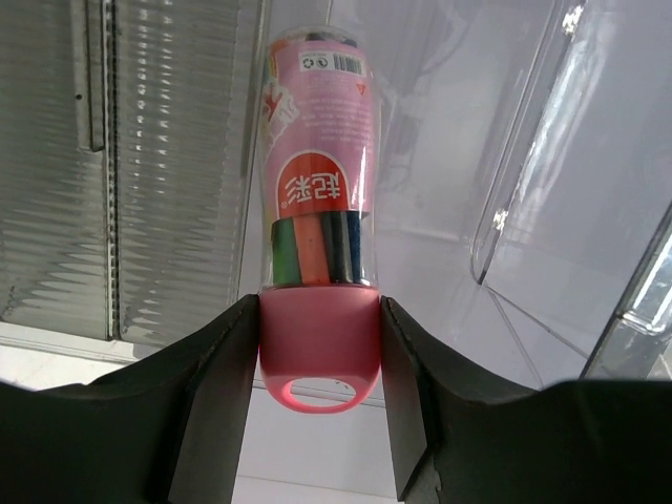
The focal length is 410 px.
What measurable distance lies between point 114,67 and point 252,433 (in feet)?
1.86

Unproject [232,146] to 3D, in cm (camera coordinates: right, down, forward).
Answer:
(-3.7, -4.0, 14.7)

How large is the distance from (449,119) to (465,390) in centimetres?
33.6

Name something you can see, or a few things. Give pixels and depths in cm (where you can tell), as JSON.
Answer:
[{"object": "chunky pink tube", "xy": [319, 200], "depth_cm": 13.5}, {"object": "organizer", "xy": [546, 210]}]

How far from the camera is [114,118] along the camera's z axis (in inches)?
5.59

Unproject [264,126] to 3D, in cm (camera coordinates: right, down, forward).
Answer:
(-2.5, -4.6, 14.2)

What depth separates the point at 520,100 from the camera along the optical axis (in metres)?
0.36

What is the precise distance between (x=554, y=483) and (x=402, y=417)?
60 mm

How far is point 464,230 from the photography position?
0.42m

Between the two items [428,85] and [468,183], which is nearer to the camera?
[428,85]

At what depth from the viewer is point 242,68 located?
0.449 ft

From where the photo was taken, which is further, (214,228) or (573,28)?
(573,28)

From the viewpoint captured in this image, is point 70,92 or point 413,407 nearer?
point 413,407

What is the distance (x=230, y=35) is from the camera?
13.3 centimetres

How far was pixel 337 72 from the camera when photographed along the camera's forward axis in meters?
0.14

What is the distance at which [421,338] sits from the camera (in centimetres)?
10.2

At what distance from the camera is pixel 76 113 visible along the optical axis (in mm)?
141

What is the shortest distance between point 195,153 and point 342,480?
623 millimetres
